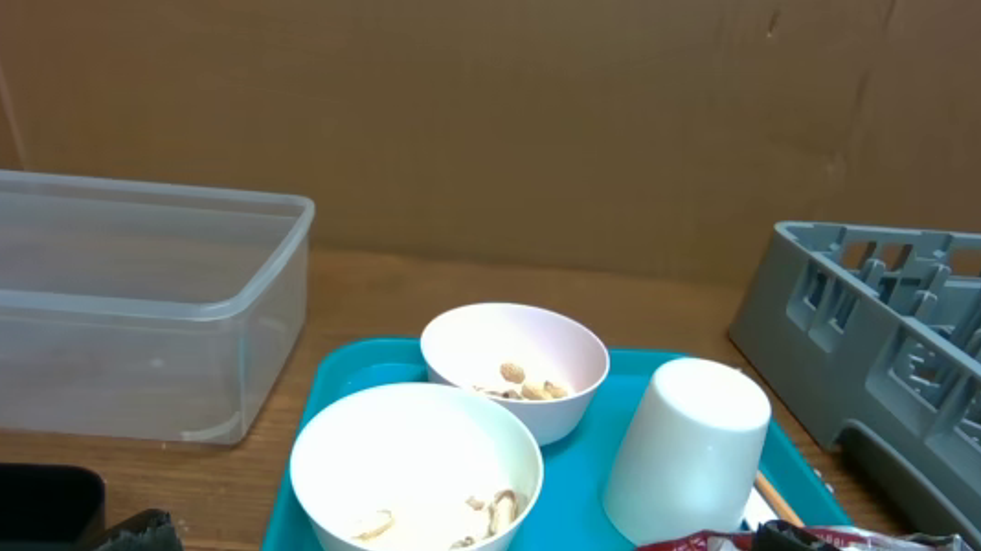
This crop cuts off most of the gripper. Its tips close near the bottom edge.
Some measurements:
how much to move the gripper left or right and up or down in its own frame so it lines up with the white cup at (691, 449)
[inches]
Aligning the claw with the white cup at (691, 449) in the gripper's frame takes 4.2 in to the right and 3.9 in down.

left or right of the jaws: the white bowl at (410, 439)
Pretty sure it's left.

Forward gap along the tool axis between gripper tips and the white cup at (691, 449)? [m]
0.156 m more.

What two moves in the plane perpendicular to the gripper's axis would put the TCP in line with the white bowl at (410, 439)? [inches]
Go 1.2 in to the left and 4.9 in down.

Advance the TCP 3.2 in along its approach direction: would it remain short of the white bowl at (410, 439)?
yes

